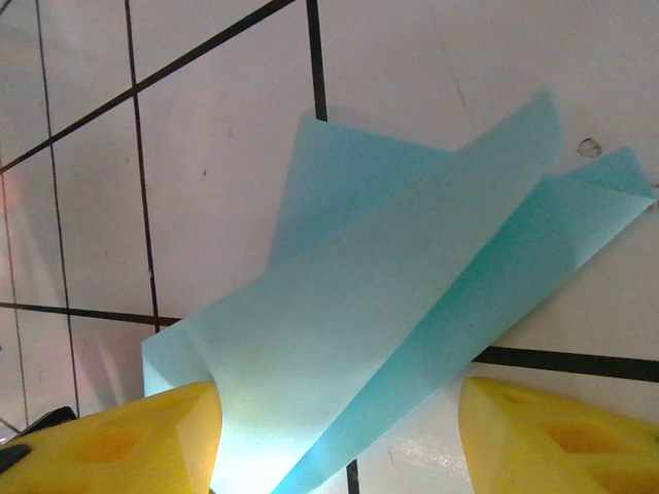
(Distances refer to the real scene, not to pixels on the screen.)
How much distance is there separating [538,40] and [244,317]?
93 mm

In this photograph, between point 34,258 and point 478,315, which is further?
point 34,258

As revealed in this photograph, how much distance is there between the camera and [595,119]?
7.5cm

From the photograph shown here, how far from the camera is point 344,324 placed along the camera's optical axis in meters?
0.10

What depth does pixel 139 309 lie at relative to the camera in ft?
0.61

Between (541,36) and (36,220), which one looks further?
(36,220)

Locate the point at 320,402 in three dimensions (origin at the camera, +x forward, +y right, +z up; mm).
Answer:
(102, -2, -38)

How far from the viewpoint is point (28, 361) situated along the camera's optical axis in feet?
0.95

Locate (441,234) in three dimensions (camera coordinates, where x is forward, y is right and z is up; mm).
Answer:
(87, 24, 4)

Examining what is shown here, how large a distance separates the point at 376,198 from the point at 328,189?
16mm

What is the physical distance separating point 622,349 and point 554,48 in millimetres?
58

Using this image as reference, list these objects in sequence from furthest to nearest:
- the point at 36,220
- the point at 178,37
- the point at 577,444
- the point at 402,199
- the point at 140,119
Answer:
the point at 36,220 > the point at 140,119 > the point at 178,37 > the point at 402,199 > the point at 577,444

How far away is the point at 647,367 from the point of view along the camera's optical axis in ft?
0.24

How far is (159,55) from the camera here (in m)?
0.16

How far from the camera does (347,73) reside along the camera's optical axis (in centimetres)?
10.7

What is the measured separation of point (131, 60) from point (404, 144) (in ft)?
0.46

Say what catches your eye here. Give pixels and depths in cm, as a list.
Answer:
- folded layers (412, 298): 9.1 cm

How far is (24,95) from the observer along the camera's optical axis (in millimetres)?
257
